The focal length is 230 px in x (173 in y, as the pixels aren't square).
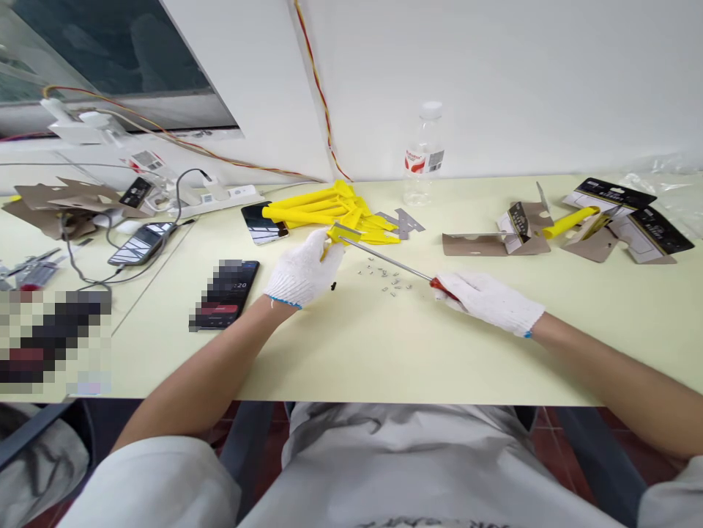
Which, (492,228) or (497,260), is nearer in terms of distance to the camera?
(497,260)

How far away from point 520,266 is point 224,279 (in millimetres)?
509

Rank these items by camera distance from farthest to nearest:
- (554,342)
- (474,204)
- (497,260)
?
(474,204) > (497,260) > (554,342)

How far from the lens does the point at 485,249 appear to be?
0.420 meters

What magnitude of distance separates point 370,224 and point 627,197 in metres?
0.478

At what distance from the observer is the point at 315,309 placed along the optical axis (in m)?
0.380

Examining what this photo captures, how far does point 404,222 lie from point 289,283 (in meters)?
0.307

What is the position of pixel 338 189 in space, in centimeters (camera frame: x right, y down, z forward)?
(-2.7, -22.4, 53.4)

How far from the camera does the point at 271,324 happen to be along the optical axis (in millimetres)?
292

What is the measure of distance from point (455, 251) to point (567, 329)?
0.233m

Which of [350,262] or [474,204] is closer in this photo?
[350,262]

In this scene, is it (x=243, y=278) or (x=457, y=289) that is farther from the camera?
(x=243, y=278)

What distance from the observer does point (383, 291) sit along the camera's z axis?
386 millimetres

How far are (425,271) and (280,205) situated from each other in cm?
34.5

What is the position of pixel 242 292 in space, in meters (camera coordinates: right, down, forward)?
(-0.185, 0.065, 0.414)

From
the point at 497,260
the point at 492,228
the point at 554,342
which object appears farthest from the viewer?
the point at 492,228

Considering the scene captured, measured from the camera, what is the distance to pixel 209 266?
18.28 inches

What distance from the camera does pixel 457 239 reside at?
0.447m

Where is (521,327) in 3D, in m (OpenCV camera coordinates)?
(0.187, 0.093, 0.241)

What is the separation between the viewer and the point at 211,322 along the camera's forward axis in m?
0.381

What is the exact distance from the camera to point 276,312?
0.956ft

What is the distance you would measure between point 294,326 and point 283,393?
0.113 m

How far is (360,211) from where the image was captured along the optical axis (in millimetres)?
497
